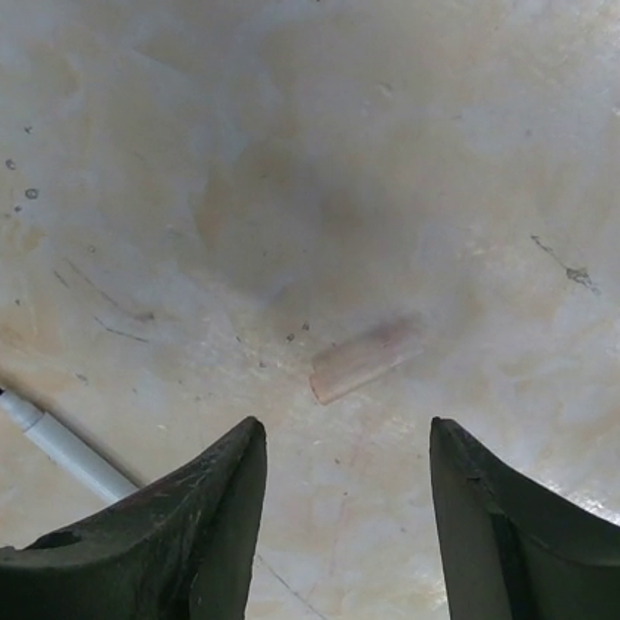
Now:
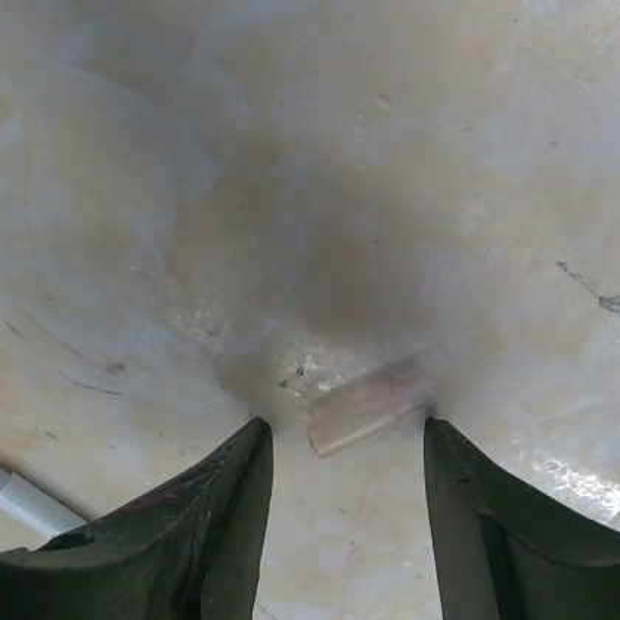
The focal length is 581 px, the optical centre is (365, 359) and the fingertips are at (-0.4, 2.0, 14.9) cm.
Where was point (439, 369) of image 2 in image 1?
[427, 329]
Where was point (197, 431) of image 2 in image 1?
[212, 378]
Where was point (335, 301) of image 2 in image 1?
[340, 263]
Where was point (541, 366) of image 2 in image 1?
[516, 330]
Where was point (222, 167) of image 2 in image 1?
[249, 141]
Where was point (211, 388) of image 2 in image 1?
[228, 339]
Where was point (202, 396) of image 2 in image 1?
[219, 346]
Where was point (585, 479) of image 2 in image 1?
[556, 439]
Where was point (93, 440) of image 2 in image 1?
[120, 384]
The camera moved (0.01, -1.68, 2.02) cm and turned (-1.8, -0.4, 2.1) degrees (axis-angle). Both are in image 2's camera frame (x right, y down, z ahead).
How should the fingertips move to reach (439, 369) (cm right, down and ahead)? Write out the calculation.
Match in image 1: (427, 329)
Lens distortion: small
With the camera's turn undone = (427, 329) rotated by (1.8, 0.4, -2.1) degrees = (430, 308)
Shift in y = 308 - 369 = -61 px
Pixels from centre = 308 - 359 = -51 px
Depth = (focal length · move down - pixels from centre · move ahead) / shift = (581 · (-1.68) - (-51) · 2.02) / (-61) = (-976.08 - (-103.02)) / (-61) = -873.06 / (-61) = 14.3 cm
Right of the camera = (x - centre x) · depth / focal length = (439 - 365) · 14.3 / 581 = 1.8 cm
Down from the camera = (y - centre y) · depth / focal length = (369 - 359) · 14.3 / 581 = 0.2 cm
Offset = (right, down, depth) - fingertips = (1.8, 0.2, 14.3) - (-0.4, 2.0, 14.9) = (2.2, -1.8, -0.6) cm
If I closed now, would that point be between the fingertips? maybe
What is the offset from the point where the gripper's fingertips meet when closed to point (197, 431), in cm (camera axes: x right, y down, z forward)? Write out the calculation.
Match in image 1: (212, 378)
Lens distortion: small
With the camera's turn undone = (212, 378) rotated by (1.8, 0.4, -2.1) degrees = (217, 365)
Shift in y = 365 - 431 = -66 px
Pixels from centre = 365 - 359 = 6 px
Depth = (focal length · move down - pixels from centre · move ahead) / shift = (581 · (-1.68) - 6 · 2.02) / (-66) = (-976.08 - 12.12) / (-66) = -988.2 / (-66) = 15.0 cm
Right of the camera = (x - centre x) · depth / focal length = (197 - 365) · 15.0 / 581 = -4.3 cm
Down from the camera = (y - centre y) · depth / focal length = (431 - 359) · 15.0 / 581 = 1.9 cm
Offset = (right, down, depth) - fingertips = (-4.3, 1.9, 15.0) - (-0.4, 2.0, 14.9) = (-3.9, -0.1, 0.1) cm
If I closed now, would that point be between the fingertips? maybe
